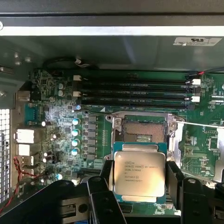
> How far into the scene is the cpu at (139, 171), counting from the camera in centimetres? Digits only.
13.8
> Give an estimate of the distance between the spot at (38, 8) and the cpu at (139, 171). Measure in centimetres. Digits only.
12.3
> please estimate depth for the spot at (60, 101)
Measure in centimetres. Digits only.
26.5
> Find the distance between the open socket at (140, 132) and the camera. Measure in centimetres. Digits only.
23.8
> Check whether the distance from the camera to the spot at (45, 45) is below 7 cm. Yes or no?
No
